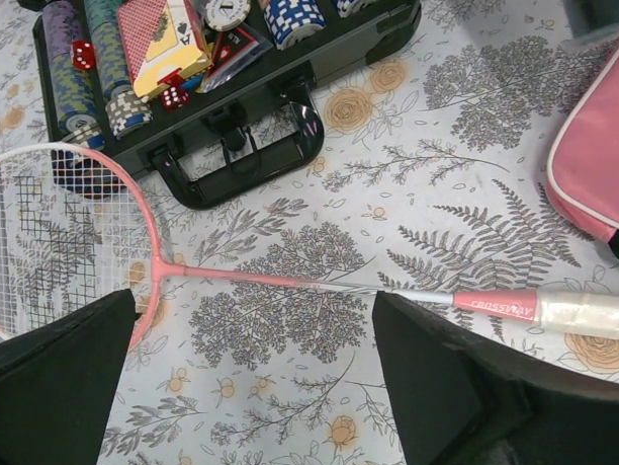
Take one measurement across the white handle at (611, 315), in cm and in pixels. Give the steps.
Real span ≈ 2.3 cm
Edges: (609, 337), (613, 296)
Apparent span = √((613 − 609)² + (337 − 296)²) = 41 px
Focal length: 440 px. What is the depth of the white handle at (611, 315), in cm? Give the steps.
Distance from the camera = focal length × real span ÷ apparent span = 440 × 2.3 ÷ 41 = 24.7 cm
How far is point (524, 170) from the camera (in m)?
0.300
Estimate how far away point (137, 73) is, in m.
0.351
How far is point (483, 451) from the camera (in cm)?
7.8
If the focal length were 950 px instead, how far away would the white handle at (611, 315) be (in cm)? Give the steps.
Distance from the camera = focal length × real span ÷ apparent span = 950 × 2.3 ÷ 41 = 53.3 cm
